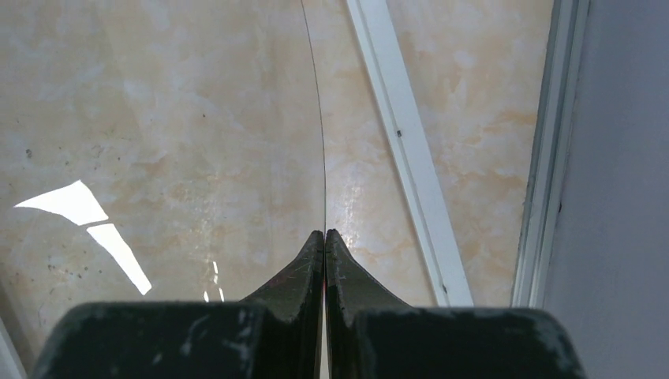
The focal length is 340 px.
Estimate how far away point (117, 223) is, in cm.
24.8
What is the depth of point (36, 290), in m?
0.247
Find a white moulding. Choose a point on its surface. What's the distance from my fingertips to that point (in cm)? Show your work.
Where the fingertips would meet: at (325, 239), depth ≈ 14.9 cm
White moulding: at (421, 193), depth ≈ 24.2 cm
Ahead = object depth - fingertip depth = 24.2 - 14.9 = 9.3 cm
Right of the fingertips ≈ 6.6 cm
Down from the fingertips ≈ -2.0 cm
Straight-line distance = √(ahead² + right² + down²) = √(9.3² + 6.6² + (-2.0)²) = 11.6 cm
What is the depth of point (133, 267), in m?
0.252
